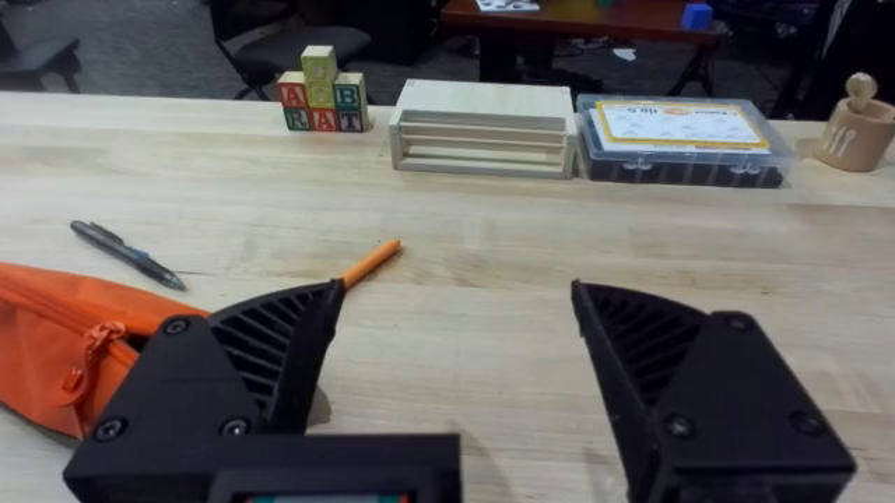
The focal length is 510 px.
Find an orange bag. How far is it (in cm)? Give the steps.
Pixel: (73, 316)
Opposite edges: (64, 432), (106, 281)
Size in the image = √((106 − 64)² + (432 − 281)²) = 157 px
Physical size ≈ 8.4 cm
Distance from the camera = focal length × physical size ÷ size in the image = 510 × 8.4 ÷ 157 = 27.3 cm
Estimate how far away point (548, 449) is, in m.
0.302
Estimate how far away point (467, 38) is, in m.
3.391
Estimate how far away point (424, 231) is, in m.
0.456
